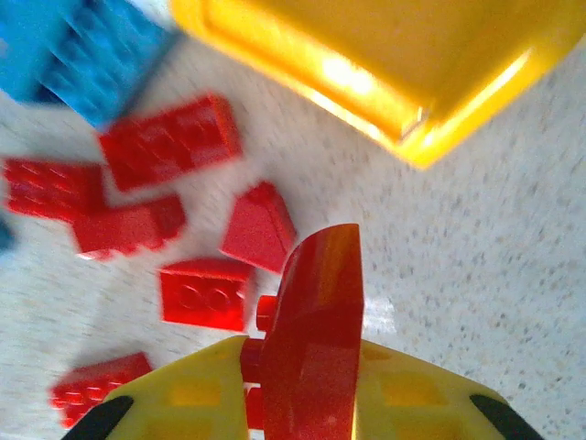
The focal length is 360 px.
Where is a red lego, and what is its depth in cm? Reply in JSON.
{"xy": [192, 137], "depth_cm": 16.5}
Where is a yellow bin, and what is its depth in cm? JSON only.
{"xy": [416, 63], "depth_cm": 15.9}
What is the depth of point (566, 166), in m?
0.163
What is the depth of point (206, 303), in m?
0.188
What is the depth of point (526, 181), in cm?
16.7
